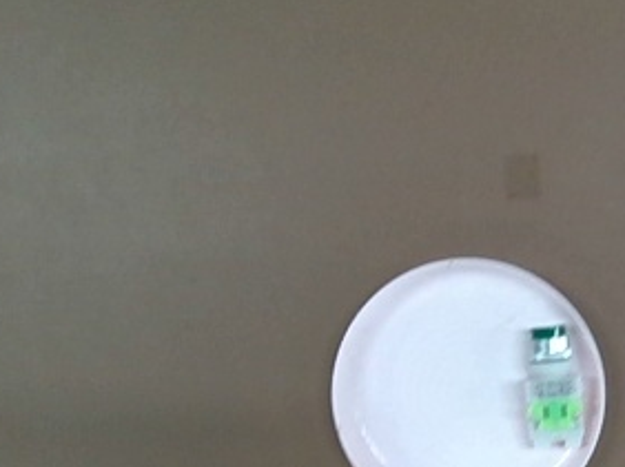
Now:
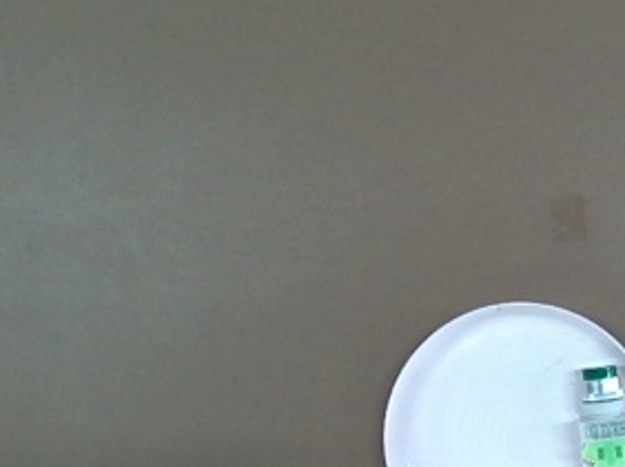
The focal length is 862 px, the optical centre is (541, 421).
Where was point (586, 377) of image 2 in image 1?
[534, 336]
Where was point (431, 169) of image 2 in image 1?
[386, 121]
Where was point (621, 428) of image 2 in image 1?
[567, 388]
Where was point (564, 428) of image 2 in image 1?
[511, 386]
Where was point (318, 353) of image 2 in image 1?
[269, 302]
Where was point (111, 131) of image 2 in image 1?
[65, 71]
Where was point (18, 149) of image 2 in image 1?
out of view
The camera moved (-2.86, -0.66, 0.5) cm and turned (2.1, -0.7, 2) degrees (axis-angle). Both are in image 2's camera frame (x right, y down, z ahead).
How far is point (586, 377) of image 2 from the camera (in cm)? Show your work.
Match in image 1: (534, 336)
Lens distortion: small
Corrected for the turn = (534, 336) rotated by (-2.1, 0.7, -2) degrees = (542, 368)
Disparity in x = 542 - 586 = -44 px
Pixels from centre = 542 - 541 = 1 px
Depth = (focal length × move right - pixels from centre × move ahead) / disparity = (862 × (-2.86) - 1 × 0.5) / (-44) = (-2465.32 - 0.5) / (-44) = -2465.82 / (-44) = 56.0 cm
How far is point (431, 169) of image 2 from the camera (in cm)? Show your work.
Match in image 1: (386, 121)
Lens distortion: small
Corrected for the turn = (386, 121) rotated by (-2.1, 0.7, -2) degrees = (389, 162)
Disparity in x = 389 - 431 = -42 px
Pixels from centre = 389 - 541 = -152 px
Depth = (focal length × move right - pixels from centre × move ahead) / disparity = (862 × (-2.86) - (-152) × 0.5) / (-42) = (-2465.32 - (-76)) / (-42) = -2389.32 / (-42) = 56.9 cm
